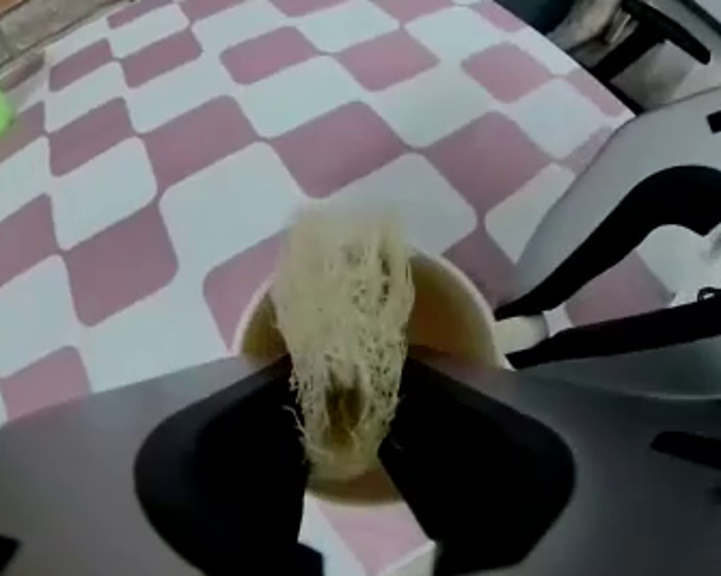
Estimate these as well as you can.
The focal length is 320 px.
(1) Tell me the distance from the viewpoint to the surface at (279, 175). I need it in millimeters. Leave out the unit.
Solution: 215
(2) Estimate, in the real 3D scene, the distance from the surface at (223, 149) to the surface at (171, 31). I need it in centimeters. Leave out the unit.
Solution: 19.5
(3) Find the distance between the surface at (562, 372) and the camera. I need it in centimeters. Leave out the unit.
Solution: 10.6
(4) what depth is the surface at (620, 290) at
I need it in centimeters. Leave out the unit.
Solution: 20.7
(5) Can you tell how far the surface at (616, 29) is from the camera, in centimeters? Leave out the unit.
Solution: 96.5
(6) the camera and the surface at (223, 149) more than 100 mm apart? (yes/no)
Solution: Yes
